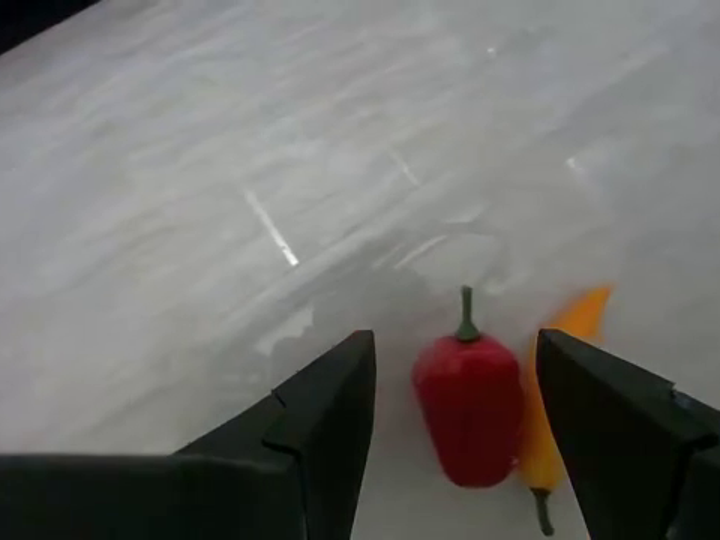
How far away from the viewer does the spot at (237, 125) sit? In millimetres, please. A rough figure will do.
132 millimetres
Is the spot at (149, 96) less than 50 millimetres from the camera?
No
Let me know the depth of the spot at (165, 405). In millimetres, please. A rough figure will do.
125 millimetres
